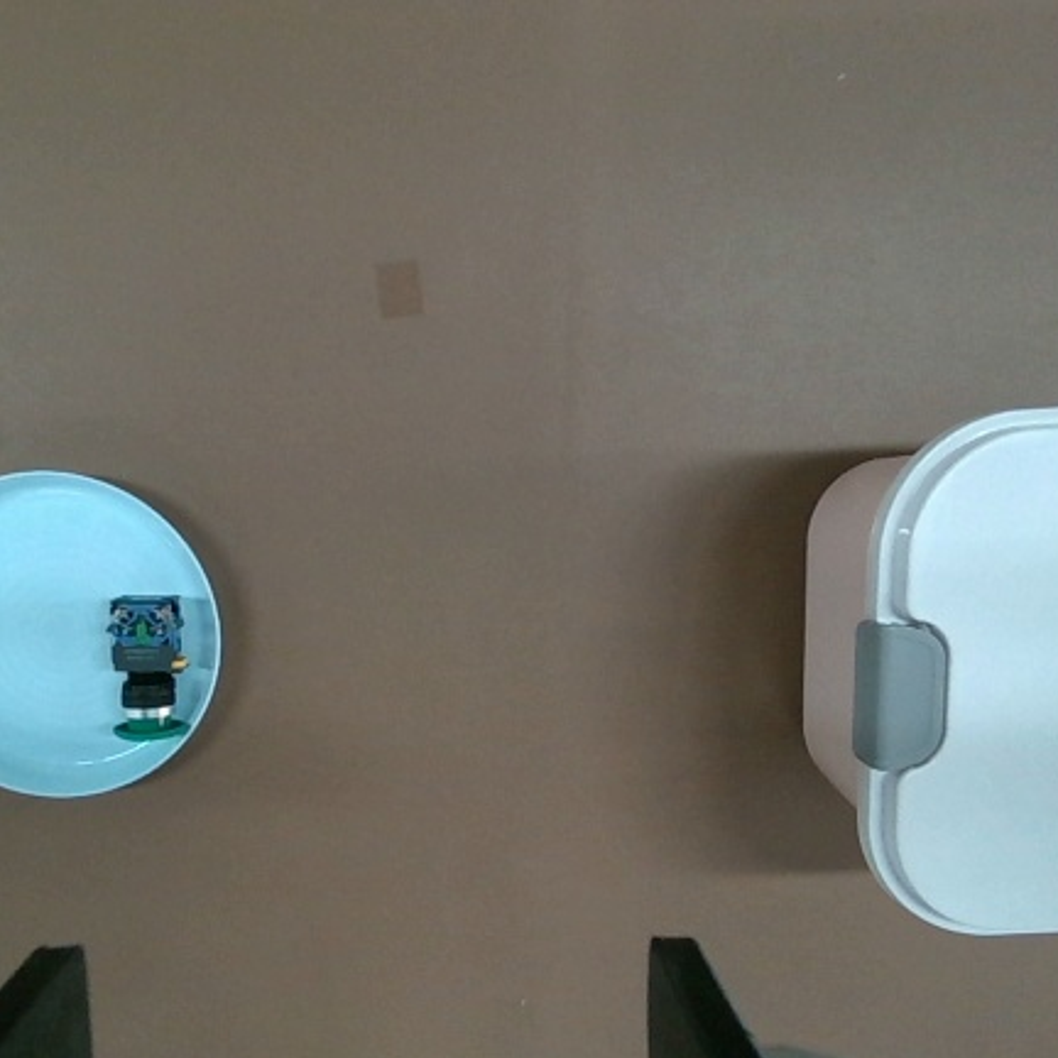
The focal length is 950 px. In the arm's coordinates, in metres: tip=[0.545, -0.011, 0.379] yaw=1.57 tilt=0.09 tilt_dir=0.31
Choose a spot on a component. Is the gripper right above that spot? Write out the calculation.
Component: at (148, 664)
Spot straight below the gripper: (396, 589)
Gap right in the picture ~ -0.135 m
Gap up in the picture ~ -0.033 m
Picture right, in the arm's axes = (cos(yaw), sin(yaw)) = (cos(1.57), sin(1.57)) = (0.001, 1.000)
Picture up, in the arm's axes = (-sin(yaw), cos(yaw)) = (-1.000, 0.001)
Move = gap right * picture right + gap up * picture up = -0.135 * (0.001, 1.000) + (-0.033) * (-1.000, 0.001) = (0.033, -0.135) m
Goal = tip + move = (0.545, -0.011) + (0.033, -0.135) = (0.578, -0.146) m
Length of the move = sqrt(0.033**2 + (-0.135)**2) = 0.139 m
Lined up (within 0.02 m)? 0.139 >= 0.02, so no
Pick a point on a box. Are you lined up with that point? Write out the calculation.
Box: at (1049, 664)
Spot straight below the gripper: (396, 589)
Gap right in the picture ~ 0.279 m
Gap up in the picture ~ -0.013 m
Picture right, in the arm's axes = (cos(yaw), sin(yaw)) = (cos(1.57), sin(1.57)) = (0.001, 1.000)
Picture up, in the arm's axes = (-sin(yaw), cos(yaw)) = (-1.000, 0.001)
Move = gap right * picture right + gap up * picture up = 0.279 * (0.001, 1.000) + (-0.013) * (-1.000, 0.001) = (0.013, 0.279) m
Goal = tip + move = (0.545, -0.011) + (0.013, 0.279) = (0.558, 0.268) m
Length of the move = sqrt(0.013**2 + 0.279**2) = 0.279 m
Lined up (within 0.02 m)? 0.279 >= 0.02, so no
